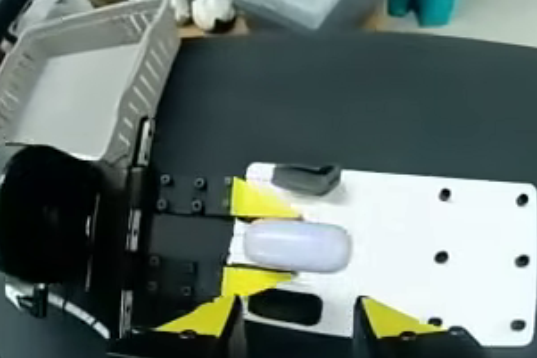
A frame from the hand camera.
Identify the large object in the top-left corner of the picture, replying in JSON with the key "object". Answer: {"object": "light grey plastic basket"}
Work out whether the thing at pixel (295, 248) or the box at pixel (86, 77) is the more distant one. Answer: Farther: the box
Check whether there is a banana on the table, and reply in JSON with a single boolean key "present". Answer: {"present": false}
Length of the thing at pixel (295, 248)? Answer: 4.8 centimeters, roughly.
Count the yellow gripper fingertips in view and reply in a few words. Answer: Four yellow fingertips
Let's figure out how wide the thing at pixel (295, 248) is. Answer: Just about 2.2 centimeters.
